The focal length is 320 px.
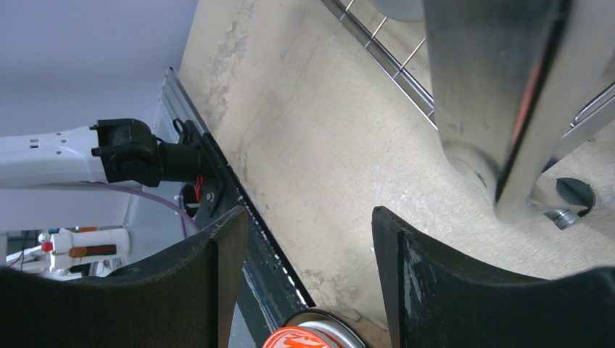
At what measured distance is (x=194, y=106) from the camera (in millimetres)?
588

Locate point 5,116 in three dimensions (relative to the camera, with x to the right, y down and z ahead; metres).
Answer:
(-0.578, -0.118, 0.585)

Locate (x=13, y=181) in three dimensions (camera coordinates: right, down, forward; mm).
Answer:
(-366, 3, 380)

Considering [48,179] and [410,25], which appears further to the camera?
[48,179]

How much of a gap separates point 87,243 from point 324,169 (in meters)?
0.736

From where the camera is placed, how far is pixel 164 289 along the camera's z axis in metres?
0.064

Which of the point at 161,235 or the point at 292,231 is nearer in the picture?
the point at 292,231

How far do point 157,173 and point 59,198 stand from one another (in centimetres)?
59.3

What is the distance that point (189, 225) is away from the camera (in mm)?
553

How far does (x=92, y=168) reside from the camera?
408 millimetres

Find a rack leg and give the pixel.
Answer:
[592, 122]

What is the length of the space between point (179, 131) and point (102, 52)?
22.6 centimetres

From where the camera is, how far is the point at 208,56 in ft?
1.789

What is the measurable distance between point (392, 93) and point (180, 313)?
0.238 m

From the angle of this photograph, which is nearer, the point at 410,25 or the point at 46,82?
the point at 410,25

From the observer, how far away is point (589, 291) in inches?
1.44

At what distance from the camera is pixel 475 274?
69mm

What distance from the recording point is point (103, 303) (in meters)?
0.048
